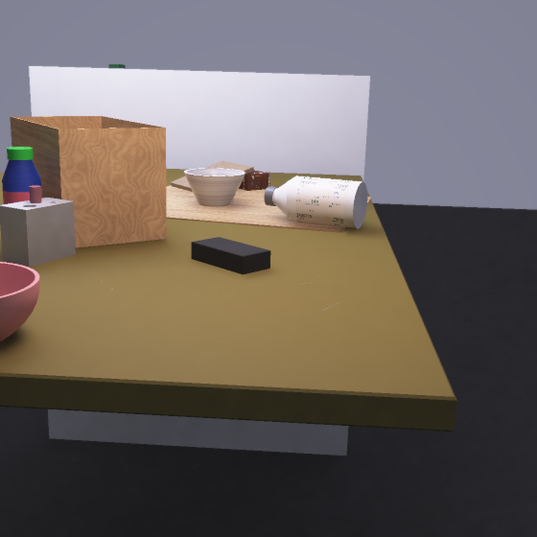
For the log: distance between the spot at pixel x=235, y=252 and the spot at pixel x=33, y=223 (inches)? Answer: 9.1
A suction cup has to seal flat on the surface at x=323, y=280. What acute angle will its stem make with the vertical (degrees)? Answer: 0
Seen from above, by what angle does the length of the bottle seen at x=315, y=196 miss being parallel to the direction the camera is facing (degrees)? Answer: 66
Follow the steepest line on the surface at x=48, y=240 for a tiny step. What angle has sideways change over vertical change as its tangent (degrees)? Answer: 0
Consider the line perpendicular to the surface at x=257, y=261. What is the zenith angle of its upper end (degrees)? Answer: 90
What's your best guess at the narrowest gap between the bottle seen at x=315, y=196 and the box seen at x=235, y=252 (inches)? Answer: 8.0
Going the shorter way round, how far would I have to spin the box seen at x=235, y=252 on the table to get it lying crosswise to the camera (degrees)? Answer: 45
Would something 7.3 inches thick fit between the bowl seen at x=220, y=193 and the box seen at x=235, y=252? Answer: yes
